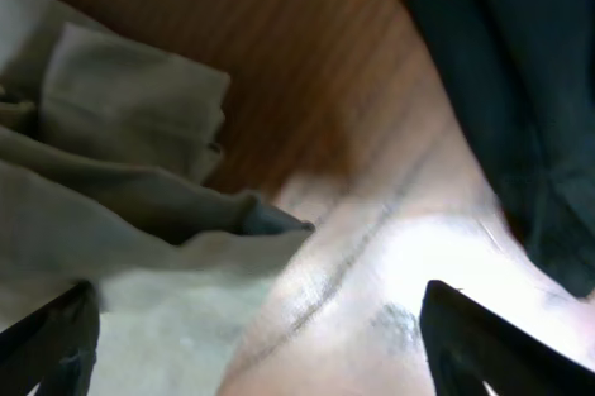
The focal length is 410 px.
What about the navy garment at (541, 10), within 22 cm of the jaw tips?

yep

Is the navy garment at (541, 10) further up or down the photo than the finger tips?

up

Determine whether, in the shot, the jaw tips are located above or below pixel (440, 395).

above

